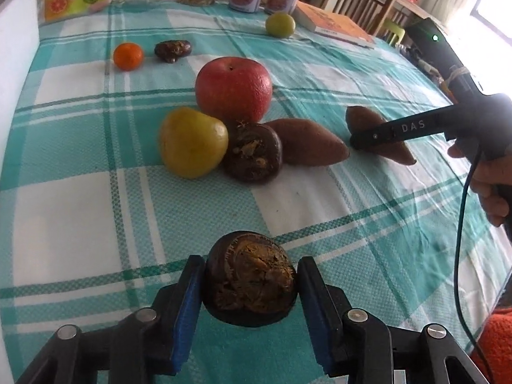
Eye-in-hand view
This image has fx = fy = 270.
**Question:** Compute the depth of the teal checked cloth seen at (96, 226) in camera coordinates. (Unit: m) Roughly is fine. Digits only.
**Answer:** 0.15

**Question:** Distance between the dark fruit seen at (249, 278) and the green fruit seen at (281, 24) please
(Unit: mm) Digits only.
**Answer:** 432

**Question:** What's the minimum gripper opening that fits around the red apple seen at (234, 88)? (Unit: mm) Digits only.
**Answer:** 62

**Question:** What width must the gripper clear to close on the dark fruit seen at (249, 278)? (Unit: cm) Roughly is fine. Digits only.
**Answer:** 4

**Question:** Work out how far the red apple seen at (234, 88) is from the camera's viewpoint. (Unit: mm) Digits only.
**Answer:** 194

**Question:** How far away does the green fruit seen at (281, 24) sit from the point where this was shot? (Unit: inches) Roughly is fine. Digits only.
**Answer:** 15

